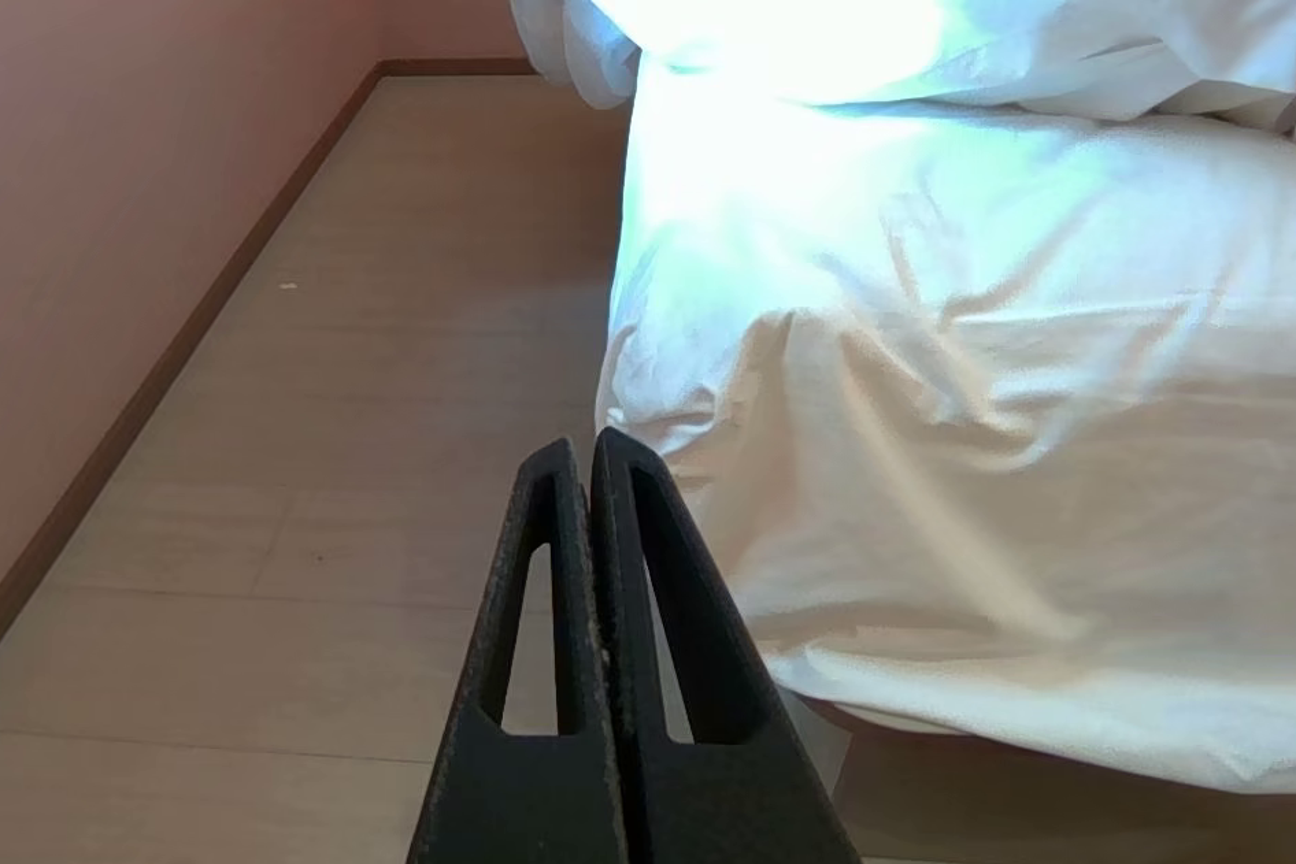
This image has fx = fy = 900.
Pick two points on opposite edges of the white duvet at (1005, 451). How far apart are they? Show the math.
Actual size ≈ 33.5 cm
Opposite edges: (974, 733), (1042, 116)
Apparent size = √((1042 − 974)² + (733 − 116)²) = 621 px
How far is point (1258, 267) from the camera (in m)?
0.401
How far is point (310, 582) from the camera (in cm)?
102.7
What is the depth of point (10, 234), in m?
0.984
